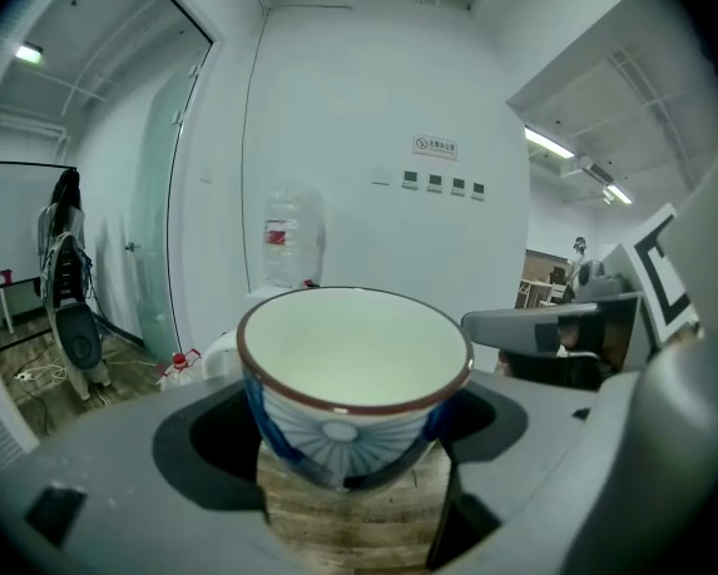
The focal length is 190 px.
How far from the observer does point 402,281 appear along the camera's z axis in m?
1.01

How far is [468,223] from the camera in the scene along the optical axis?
37.37 inches

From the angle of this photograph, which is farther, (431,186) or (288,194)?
(431,186)

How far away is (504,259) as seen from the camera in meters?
1.00

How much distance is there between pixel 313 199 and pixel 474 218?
0.87 m

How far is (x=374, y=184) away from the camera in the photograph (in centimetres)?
89.6

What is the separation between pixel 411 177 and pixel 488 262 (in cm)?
66.1

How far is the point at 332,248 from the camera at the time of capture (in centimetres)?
96.5

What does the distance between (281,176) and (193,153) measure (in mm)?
510

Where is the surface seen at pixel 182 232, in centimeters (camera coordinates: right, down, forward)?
(-89.8, -26.9, 71.5)

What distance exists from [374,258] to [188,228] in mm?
1009

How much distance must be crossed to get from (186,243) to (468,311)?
162.9 cm

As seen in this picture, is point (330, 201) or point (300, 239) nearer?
point (300, 239)

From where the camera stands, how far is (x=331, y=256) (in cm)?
97.4

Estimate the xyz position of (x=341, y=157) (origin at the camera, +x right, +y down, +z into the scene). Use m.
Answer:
(-0.086, -0.681, 0.856)

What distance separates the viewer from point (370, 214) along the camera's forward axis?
931 millimetres

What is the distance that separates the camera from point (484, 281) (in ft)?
3.36

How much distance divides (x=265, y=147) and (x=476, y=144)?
122.6 cm

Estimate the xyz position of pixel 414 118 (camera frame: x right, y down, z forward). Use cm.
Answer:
(32.2, -93.5, 80.9)

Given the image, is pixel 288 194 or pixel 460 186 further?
pixel 460 186

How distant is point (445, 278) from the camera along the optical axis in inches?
39.98
